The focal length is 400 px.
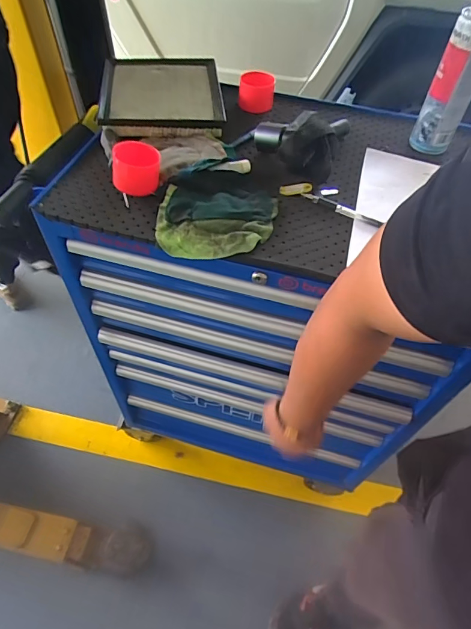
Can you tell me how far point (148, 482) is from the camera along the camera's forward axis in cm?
123.8

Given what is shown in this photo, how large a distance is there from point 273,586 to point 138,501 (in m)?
0.449

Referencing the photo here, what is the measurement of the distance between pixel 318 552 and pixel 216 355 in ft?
2.534

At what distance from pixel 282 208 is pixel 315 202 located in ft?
0.168

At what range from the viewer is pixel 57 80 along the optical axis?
4.546ft

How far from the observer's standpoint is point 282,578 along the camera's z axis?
114.2 cm

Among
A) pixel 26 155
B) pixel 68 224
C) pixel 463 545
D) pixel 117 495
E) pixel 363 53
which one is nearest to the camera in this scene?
pixel 463 545

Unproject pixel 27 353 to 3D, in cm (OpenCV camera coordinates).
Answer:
(-80.0, 14.9, 155.3)

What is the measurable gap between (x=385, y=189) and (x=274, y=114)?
267mm

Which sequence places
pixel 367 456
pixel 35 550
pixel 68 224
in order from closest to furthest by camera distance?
1. pixel 68 224
2. pixel 367 456
3. pixel 35 550

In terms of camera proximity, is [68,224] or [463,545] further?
[68,224]

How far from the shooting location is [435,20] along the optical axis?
1600mm

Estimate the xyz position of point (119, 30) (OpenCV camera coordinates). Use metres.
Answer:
(-0.543, -1.324, 1.890)

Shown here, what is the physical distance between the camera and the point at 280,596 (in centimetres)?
112.7

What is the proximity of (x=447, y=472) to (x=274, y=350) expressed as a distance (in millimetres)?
314

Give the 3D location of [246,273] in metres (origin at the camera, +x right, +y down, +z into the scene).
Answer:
(0.014, -0.056, 0.550)

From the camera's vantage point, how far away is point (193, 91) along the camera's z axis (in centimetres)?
73.5

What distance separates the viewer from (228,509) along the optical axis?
1226 mm

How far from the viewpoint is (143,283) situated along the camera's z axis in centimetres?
65.4

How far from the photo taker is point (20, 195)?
643mm

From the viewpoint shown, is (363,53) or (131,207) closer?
(131,207)

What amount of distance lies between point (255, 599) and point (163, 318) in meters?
0.904

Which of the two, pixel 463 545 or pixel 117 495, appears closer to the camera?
pixel 463 545
